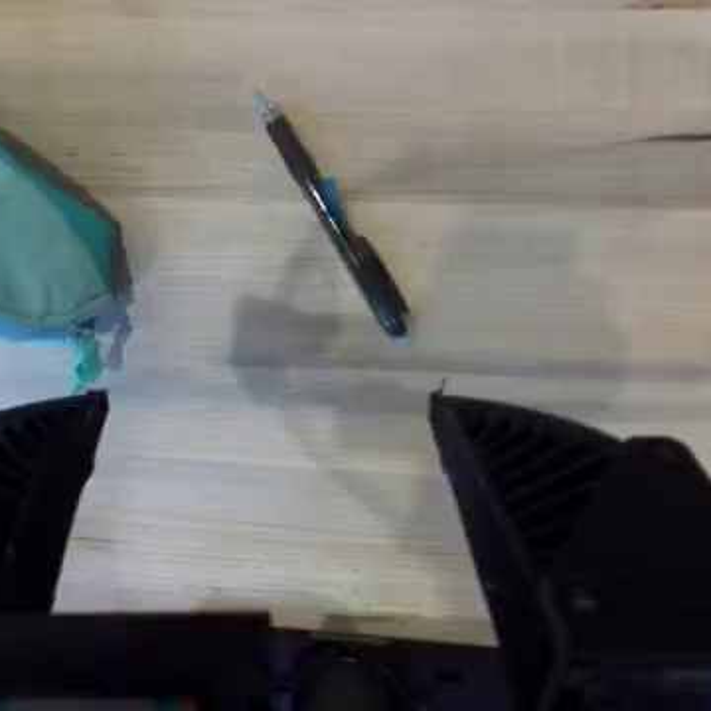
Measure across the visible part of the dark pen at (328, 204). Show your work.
Physical span ≈ 14.2 cm
Endpoints: (266, 98), (405, 334)
Apparent span = √((405 - 266)² + (334 - 98)²) = 274 px
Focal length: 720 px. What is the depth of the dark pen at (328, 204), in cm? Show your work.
Distance from the camera = focal length · physical span / apparent span = 720 · 14.2 / 274 = 37.3 cm
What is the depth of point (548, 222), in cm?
36.6
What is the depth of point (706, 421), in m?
0.372
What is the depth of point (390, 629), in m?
0.414
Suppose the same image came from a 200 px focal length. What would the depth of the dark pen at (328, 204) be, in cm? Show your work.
Distance from the camera = focal length · physical span / apparent span = 200 · 14.2 / 274 = 10.4 cm
